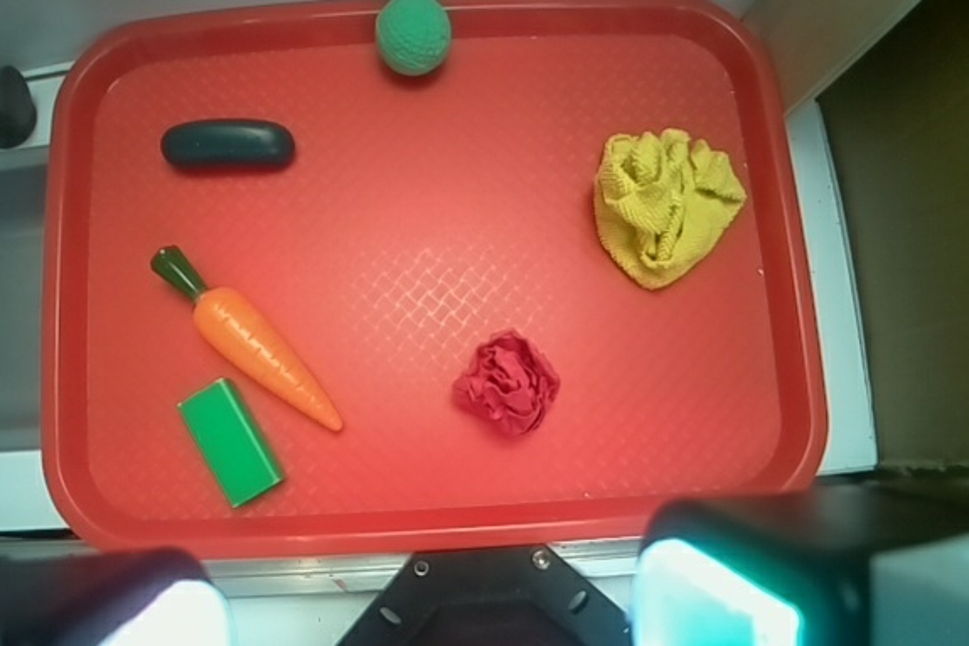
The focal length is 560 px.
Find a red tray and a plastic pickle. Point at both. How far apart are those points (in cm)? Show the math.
Red tray: pixel (433, 258), depth ≈ 29.6 cm
Plastic pickle: pixel (226, 145), depth ≈ 28.5 cm
Offset across the image ≈ 12.3 cm
Depth offset = 29.6 - 28.5 = 1.1 cm
Straight-line distance = √(offset across the image² + depth offset²) = √(12.3² + 1.1²) = 12.3 cm
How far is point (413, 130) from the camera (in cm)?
30.2
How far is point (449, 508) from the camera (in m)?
0.287
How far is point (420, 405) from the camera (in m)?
0.290
